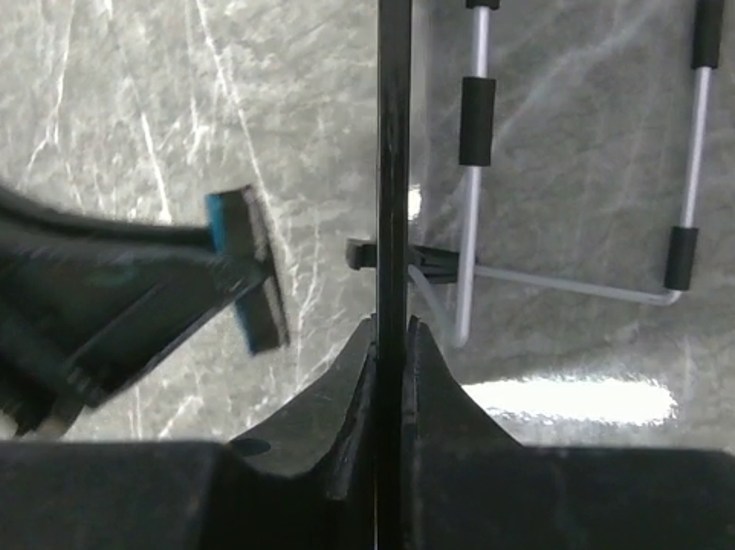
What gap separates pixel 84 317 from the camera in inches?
9.22

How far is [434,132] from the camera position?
0.31 metres

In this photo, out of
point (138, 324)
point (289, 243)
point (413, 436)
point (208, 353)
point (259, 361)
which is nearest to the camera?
point (413, 436)

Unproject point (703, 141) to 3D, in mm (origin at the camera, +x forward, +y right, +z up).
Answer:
(231, 137, 54)

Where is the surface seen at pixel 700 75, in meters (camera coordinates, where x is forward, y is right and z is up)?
(0.227, 0.134, 0.080)

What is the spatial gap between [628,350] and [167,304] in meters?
0.20

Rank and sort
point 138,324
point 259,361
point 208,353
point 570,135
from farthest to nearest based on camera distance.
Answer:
point 208,353
point 259,361
point 570,135
point 138,324

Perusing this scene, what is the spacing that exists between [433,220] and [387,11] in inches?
8.68

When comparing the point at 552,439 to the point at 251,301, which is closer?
the point at 251,301

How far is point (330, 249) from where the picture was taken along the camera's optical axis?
371mm

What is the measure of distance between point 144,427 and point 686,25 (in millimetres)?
510

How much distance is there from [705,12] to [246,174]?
0.29 m

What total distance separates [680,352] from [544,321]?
0.208 feet

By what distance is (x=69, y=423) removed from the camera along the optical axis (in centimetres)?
23.7

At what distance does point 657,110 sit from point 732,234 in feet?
0.20

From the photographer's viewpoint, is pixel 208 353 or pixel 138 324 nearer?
pixel 138 324

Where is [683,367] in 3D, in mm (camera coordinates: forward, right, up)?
(251, 138, -40)

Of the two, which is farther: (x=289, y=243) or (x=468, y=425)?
(x=289, y=243)

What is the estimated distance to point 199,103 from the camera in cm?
42.8

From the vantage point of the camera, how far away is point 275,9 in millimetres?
368

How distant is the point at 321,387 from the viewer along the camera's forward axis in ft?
0.33

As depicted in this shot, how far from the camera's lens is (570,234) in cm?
27.3

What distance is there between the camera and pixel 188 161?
44.6 cm
